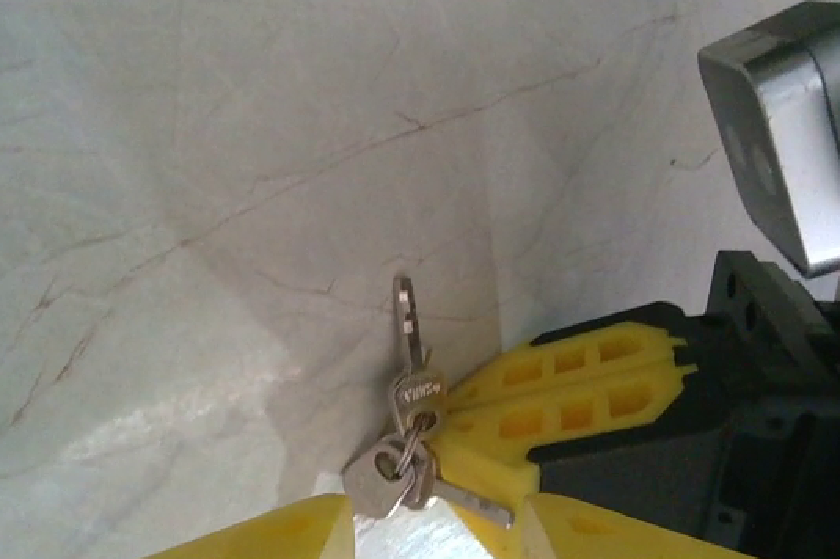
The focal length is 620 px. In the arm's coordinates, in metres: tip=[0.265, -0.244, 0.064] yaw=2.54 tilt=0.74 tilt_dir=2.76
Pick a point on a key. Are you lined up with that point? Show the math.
Key: pixel (374, 487)
Spot straight below the gripper: (284, 412)
Gap right in the picture: about 0.017 m
Gap up in the picture: about -0.023 m
Picture right, in the arm's axes = (cos(yaw), sin(yaw)) = (cos(2.54), sin(2.54)) = (-0.824, 0.566)
Picture up, in the arm's axes = (-sin(yaw), cos(yaw)) = (-0.566, -0.824)
Move = gap right * picture right + gap up * picture up = 0.017 * (-0.824, 0.566) + (-0.023) * (-0.566, -0.824) = (-0.001, 0.029) m
New position = tip + move = (0.265, -0.244) + (-0.001, 0.029) = (0.264, -0.215) m
Distance to move = sqrt((-0.001)^2 + 0.029^2) = 0.029 m
Lined up (within 0.02 m)? 0.029 >= 0.02, so no
